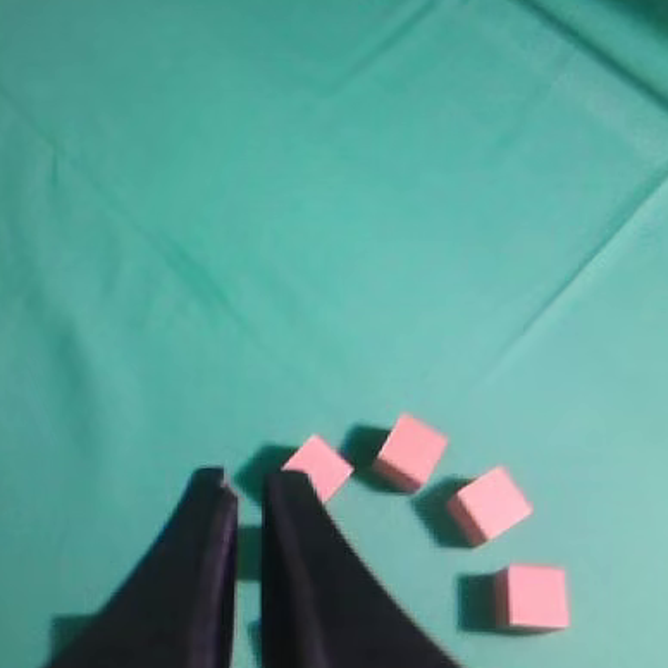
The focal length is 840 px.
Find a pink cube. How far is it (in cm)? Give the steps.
Position in the image: (491, 505)
Opposite edges: (460, 525), (517, 487)
Size in pixels = √((517 - 460)² + (525 - 487)²) = 69 px
Real size ≈ 4.0 cm
Distance from the camera = focal length · real size / size in pixels = 840 · 4.0 / 69 = 48.7 cm
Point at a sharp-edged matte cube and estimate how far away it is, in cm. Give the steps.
Position in the image: (326, 470)
Opposite edges: (298, 449), (339, 486)
Size in pixels = √((339 - 298)² + (486 - 449)²) = 55 px
Real size ≈ 3.1 cm
Distance from the camera = focal length · real size / size in pixels = 840 · 3.1 / 55 = 47.3 cm
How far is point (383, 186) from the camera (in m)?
0.616
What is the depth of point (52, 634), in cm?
46.5
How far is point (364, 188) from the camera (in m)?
0.616
